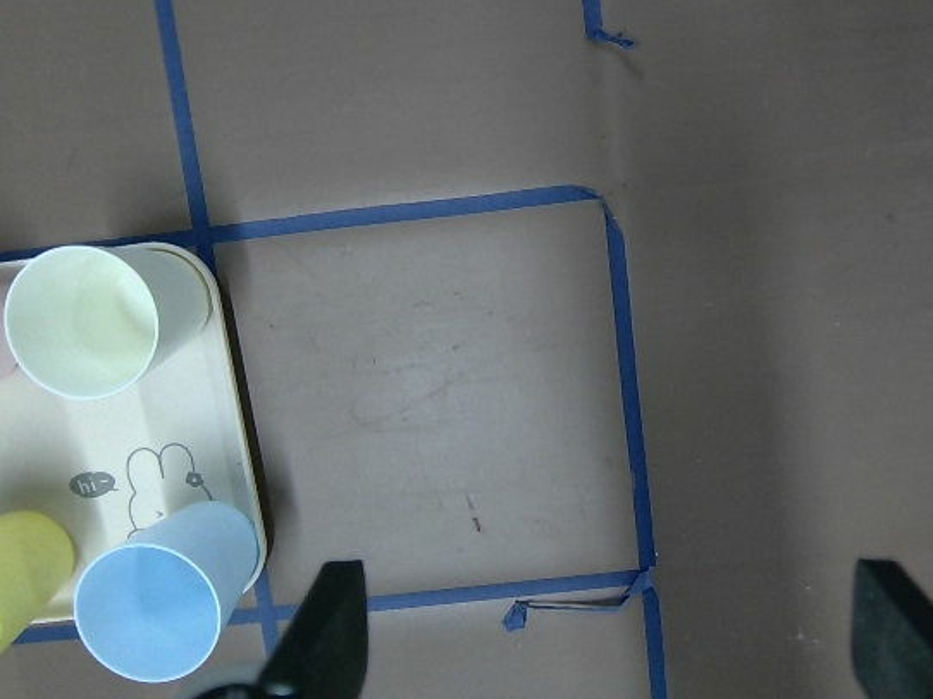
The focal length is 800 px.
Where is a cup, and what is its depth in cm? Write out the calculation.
Position in the image: (155, 603)
Edge pixels: (103, 552), (228, 618)
Apparent size = √((228 − 103)² + (618 − 552)²) = 141 px
Actual size ≈ 7.7 cm
Distance = focal length × actual size / apparent size = 800 × 7.7 / 141 = 43.7 cm
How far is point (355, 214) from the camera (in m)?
0.466
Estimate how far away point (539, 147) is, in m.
0.459
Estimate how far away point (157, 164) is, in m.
0.463
